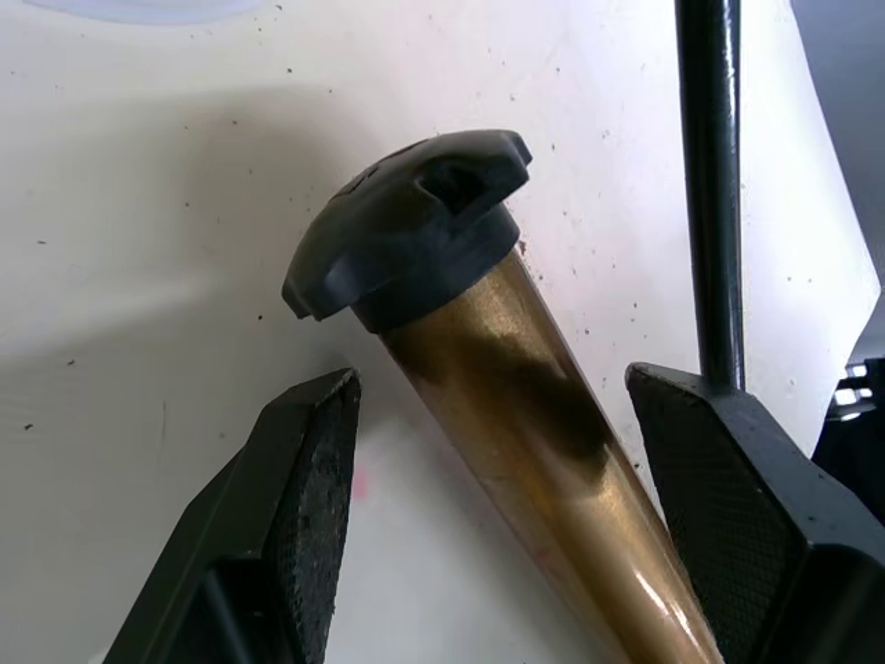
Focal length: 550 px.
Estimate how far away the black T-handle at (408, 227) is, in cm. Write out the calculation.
Actual size ~ 2.3 cm
Edges: (366, 171), (459, 293)
Apparent size = sqrt((459 - 366)**2 + (293 - 171)**2) = 153 px
Distance = focal length * actual size / apparent size = 550 * 2.3 / 153 = 8.3 cm
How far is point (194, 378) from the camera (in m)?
0.090
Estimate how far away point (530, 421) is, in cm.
9.0
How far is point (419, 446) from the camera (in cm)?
11.1
